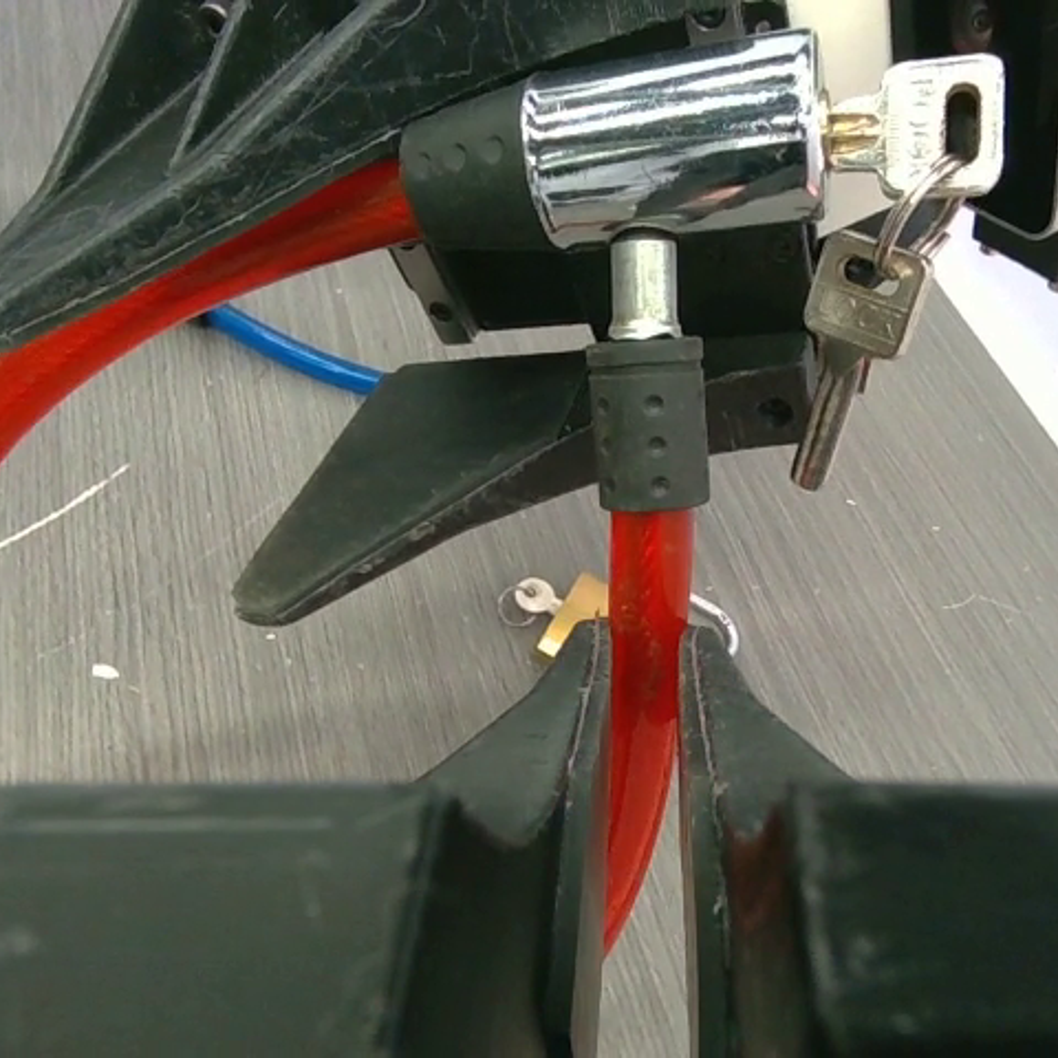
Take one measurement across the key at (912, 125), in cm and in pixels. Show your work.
True size ≈ 2.3 cm
Endpoints: (827, 125), (1003, 125)
Size in the image = 1003 - 827 = 176 px
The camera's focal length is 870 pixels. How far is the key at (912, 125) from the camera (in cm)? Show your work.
Distance = focal length × true size / size in the image = 870 × 2.3 / 176 = 11.4 cm
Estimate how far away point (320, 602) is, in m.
0.160
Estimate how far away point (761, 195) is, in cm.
11.3
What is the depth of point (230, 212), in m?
0.119
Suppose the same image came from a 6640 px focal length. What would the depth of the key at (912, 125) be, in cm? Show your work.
Distance = focal length × true size / size in the image = 6640 × 2.3 / 176 = 86.8 cm
